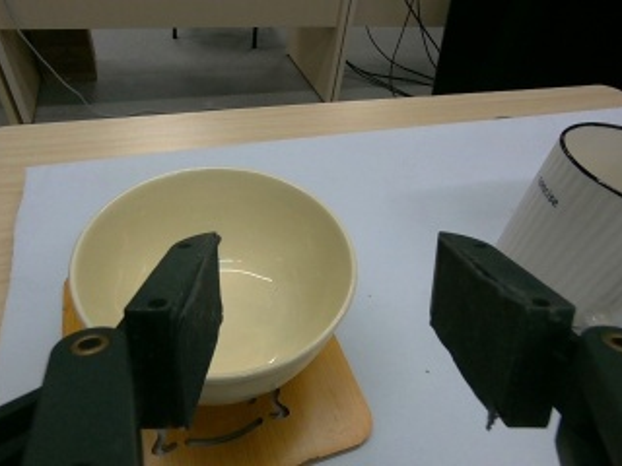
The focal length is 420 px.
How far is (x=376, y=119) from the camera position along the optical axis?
0.47 m

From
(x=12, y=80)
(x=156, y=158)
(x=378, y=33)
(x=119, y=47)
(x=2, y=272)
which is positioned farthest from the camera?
(x=378, y=33)

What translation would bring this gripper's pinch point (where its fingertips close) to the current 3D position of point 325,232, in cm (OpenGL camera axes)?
(0.2, 0.7, -9.8)

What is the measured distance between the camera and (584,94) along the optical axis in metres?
0.59

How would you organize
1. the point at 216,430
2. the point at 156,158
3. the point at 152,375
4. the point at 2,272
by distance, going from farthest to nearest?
the point at 156,158
the point at 2,272
the point at 216,430
the point at 152,375

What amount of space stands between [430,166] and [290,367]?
27.2 centimetres

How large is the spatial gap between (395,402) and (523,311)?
0.542ft

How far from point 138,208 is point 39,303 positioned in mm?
87

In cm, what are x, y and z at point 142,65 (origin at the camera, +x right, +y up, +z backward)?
(-78.2, 78.2, -190.9)

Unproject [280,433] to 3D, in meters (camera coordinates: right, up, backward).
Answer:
(-0.014, -0.093, -0.193)

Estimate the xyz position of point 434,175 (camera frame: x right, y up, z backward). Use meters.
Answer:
(0.106, 0.050, -0.368)

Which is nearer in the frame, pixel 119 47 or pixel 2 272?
pixel 2 272

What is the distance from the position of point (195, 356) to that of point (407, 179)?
0.31 metres

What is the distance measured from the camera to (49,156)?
35.1cm

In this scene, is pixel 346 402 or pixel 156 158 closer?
pixel 346 402

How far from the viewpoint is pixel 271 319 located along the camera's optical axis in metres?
0.23

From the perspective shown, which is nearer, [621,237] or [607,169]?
[621,237]

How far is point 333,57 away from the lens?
172.4 cm

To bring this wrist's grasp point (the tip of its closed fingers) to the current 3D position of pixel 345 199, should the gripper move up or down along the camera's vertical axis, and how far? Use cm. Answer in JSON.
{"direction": "up", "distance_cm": 3.3}

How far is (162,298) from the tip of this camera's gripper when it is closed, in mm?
52

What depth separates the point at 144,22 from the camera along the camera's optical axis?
137.4cm

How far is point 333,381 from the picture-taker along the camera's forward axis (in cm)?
21.6

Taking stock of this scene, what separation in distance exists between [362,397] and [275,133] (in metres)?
0.28

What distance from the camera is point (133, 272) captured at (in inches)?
8.08

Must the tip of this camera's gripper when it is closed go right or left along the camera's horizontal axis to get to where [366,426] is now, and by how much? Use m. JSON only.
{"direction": "right", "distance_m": 0.021}

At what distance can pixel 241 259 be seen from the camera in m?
0.24

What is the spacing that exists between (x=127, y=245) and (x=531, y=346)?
0.603ft
